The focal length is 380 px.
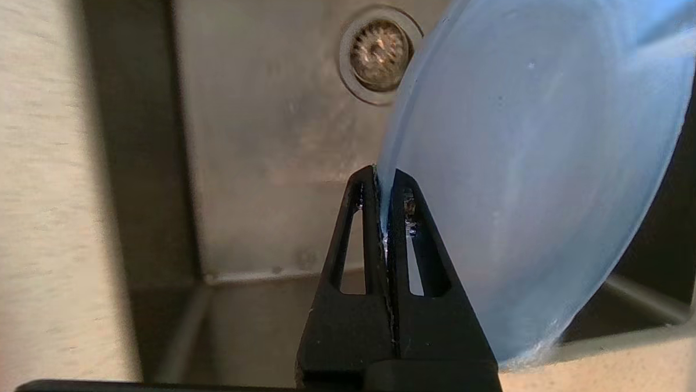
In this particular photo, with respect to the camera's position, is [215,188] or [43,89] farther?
[215,188]

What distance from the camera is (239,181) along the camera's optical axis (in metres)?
0.458

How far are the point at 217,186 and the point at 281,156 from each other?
0.084 m

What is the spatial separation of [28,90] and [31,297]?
12.8cm

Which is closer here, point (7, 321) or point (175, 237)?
point (7, 321)

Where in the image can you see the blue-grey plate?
(540,157)

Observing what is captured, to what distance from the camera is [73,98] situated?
0.218m

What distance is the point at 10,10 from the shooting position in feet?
0.668

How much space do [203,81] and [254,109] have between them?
0.064 metres

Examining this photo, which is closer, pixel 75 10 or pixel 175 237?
pixel 75 10

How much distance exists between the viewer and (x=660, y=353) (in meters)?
0.386

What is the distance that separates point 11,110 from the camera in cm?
21.1

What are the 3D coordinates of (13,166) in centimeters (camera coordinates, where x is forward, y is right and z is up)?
(21.6, -19.6, 1.8)

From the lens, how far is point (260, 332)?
15.67 inches

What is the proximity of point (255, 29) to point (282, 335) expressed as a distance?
34.0 cm

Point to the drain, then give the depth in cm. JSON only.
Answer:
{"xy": [379, 53], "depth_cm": 46.4}

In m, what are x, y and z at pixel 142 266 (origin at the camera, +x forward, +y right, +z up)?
(0.274, -0.152, -0.052)

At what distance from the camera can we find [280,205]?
475 millimetres

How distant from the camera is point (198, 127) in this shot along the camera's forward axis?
43.3 centimetres
